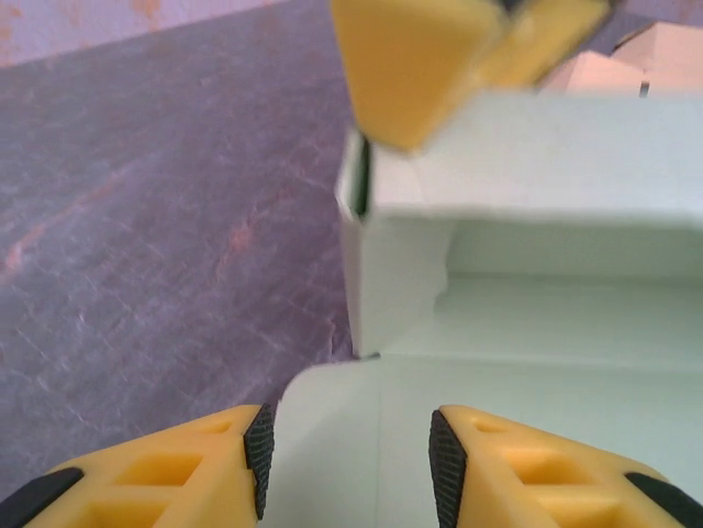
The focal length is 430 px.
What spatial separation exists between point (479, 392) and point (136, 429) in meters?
0.127

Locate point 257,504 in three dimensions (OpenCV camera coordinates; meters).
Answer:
(-0.018, 0.047, 0.085)

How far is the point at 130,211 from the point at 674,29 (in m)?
0.476

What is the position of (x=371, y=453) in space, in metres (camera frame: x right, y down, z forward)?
(0.009, 0.063, 0.145)

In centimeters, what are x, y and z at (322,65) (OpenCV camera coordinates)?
(-2.2, -18.1, 39.2)

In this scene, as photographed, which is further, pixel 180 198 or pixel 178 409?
pixel 180 198

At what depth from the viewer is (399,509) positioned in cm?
13.3

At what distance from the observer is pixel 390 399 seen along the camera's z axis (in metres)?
0.159

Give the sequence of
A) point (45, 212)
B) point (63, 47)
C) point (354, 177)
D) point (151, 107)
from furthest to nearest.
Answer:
point (63, 47)
point (151, 107)
point (45, 212)
point (354, 177)

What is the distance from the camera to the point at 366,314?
0.452 feet

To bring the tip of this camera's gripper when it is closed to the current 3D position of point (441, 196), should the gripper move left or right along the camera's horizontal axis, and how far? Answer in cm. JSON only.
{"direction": "right", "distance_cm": 2.0}

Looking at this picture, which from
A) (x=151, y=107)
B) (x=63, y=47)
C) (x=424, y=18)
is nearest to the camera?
(x=424, y=18)

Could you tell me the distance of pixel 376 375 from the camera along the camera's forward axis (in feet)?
0.547

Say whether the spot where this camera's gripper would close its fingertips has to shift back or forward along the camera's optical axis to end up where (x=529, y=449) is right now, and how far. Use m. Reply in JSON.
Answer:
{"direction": "back", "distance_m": 0.024}

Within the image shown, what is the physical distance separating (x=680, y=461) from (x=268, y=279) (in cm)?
17.3

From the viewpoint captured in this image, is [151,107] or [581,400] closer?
[581,400]

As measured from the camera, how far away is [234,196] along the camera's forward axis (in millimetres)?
254

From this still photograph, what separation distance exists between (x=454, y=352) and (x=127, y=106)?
12.28 inches

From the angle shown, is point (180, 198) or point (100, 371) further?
point (180, 198)

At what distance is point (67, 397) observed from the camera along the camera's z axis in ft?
0.538

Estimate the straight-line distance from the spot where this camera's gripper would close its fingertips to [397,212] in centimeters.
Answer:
4.8

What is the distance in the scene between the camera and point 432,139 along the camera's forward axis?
10.3cm

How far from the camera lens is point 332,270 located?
21.2 cm

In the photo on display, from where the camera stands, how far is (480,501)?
6.3cm

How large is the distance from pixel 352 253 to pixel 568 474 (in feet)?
0.219

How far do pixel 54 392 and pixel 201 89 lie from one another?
27.3 centimetres

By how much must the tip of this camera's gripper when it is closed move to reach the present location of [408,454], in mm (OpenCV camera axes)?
(20, 29, 51)
